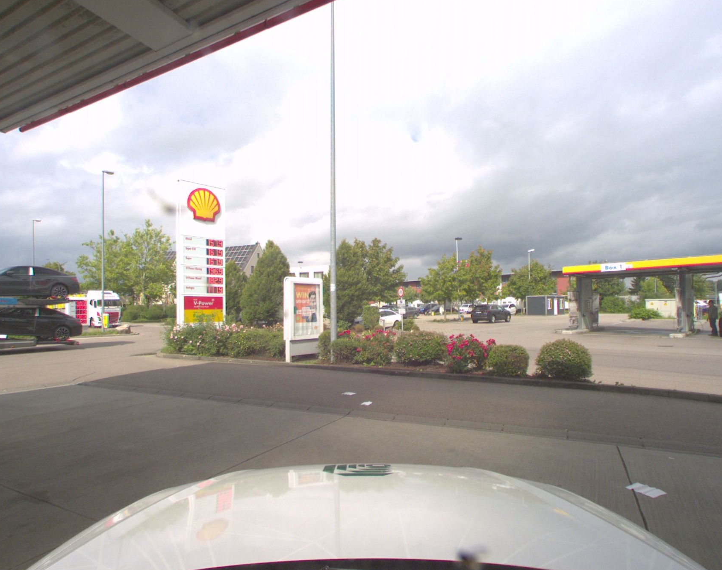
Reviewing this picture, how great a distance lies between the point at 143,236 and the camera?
60.7m

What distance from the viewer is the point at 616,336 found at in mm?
20556

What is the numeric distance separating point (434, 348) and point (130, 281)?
6559cm

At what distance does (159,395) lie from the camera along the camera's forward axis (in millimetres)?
8066

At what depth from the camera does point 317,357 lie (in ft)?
46.3

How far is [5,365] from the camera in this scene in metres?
13.0

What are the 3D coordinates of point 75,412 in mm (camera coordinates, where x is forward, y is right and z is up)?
(6591, -4688, -2056)

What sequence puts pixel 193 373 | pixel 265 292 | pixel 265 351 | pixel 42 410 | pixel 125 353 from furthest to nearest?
pixel 265 292 > pixel 125 353 > pixel 265 351 > pixel 193 373 > pixel 42 410

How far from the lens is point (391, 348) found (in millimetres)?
11178

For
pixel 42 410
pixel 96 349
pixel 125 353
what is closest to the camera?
pixel 42 410

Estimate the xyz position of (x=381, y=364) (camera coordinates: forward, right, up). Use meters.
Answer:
(10.70, 0.53, -2.06)

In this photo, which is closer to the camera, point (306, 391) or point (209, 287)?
point (306, 391)

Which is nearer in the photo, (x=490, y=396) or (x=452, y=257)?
(x=490, y=396)

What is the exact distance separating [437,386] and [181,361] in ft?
30.0

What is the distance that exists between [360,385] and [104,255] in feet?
245

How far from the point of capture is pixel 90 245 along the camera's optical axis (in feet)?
222

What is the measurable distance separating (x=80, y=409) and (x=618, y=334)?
2426cm

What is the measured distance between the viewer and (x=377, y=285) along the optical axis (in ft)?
98.2

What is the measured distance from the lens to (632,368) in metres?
11.4

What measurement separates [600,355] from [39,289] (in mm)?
22346

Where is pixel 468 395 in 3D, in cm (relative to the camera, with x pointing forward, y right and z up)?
(721, 188, -191)

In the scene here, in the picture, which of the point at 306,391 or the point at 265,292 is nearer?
the point at 306,391

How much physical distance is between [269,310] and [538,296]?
33208 mm
